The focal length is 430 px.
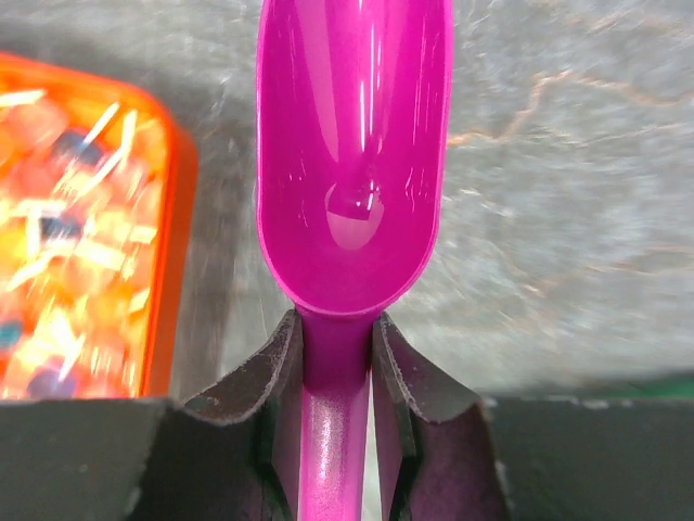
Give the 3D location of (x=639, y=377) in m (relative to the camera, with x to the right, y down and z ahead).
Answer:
(0.200, 0.078, 0.285)

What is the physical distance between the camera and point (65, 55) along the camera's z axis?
0.631 feet

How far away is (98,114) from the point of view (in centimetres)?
19.0

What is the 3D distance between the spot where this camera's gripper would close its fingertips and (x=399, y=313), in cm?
10.0

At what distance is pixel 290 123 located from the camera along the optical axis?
5.22 inches

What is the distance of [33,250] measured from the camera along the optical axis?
7.49 inches

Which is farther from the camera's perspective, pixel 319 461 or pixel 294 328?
pixel 319 461

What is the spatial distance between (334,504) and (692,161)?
29.9 cm

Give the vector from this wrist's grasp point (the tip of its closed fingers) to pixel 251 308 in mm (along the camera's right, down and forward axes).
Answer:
(-48, 4, 77)

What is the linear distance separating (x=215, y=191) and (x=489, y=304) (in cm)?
16.9

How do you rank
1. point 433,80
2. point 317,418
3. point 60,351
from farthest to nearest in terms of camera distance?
1. point 60,351
2. point 317,418
3. point 433,80

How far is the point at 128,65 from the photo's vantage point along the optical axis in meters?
0.198

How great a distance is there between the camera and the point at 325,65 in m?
0.128

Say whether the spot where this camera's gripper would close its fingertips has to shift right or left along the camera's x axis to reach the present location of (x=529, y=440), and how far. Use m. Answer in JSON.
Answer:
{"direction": "right", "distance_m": 0.016}

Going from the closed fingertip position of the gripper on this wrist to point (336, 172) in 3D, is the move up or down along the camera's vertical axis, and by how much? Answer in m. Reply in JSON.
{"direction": "up", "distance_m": 0.050}

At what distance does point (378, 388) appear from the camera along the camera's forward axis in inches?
4.25

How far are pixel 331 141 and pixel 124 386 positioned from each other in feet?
0.534

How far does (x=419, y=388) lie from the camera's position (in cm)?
8.2

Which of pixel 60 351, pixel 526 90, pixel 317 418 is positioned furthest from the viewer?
pixel 526 90

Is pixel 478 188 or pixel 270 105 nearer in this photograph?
pixel 270 105

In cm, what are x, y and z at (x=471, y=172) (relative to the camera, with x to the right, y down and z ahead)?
(7.2, -5.1, 24.1)

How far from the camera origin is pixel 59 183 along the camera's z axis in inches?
7.40

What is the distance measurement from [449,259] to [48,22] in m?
0.228

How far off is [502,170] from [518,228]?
0.036m

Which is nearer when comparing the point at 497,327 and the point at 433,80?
the point at 433,80

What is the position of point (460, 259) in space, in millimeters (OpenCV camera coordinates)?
(67, -1, 247)

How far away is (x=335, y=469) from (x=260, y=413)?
0.096 metres
